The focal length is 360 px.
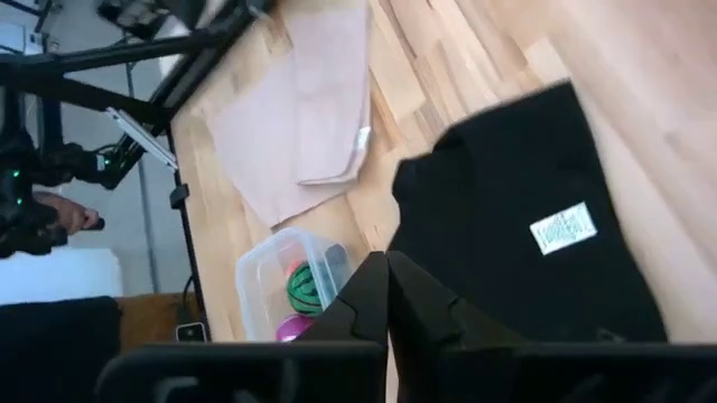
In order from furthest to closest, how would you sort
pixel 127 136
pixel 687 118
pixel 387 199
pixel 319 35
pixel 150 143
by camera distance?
pixel 127 136, pixel 150 143, pixel 319 35, pixel 387 199, pixel 687 118

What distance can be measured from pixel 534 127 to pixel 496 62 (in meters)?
0.08

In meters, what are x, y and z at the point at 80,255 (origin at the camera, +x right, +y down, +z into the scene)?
(-1.925, 0.354, 2.497)

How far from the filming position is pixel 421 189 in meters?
0.35

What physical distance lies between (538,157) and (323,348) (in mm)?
306

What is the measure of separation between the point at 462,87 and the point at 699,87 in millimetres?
177

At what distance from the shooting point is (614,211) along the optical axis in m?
0.28

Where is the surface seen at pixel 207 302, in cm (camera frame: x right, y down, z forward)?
(-24.1, 15.8, 58.3)

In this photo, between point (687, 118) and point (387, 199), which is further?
point (387, 199)

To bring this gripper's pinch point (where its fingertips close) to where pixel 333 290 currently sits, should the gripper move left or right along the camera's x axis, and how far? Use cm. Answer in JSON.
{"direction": "left", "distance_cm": 3.4}

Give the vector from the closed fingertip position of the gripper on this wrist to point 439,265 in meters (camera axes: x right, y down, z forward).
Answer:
(0.066, 0.038, 0.229)

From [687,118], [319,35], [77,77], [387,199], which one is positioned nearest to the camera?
[687,118]

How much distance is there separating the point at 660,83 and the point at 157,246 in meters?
2.56

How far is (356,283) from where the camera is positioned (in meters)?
0.08

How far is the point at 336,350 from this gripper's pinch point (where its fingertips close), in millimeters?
75

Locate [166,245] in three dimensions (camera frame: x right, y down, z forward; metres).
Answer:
(-1.187, 0.254, 2.246)

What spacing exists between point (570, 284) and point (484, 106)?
175 millimetres

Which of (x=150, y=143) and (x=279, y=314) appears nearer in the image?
(x=279, y=314)

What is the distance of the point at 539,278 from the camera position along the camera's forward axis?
0.950 ft

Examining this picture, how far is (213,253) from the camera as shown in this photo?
58.4 cm

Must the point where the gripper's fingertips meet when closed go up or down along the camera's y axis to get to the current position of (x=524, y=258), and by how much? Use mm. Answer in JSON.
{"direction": "down", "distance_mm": 25}

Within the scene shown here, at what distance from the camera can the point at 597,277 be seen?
0.27m

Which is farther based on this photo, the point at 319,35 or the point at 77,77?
the point at 77,77

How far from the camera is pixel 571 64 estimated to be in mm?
305

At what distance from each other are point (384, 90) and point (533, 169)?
0.19 meters

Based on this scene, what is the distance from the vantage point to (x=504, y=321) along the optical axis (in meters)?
0.30

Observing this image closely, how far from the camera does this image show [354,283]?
0.08 metres
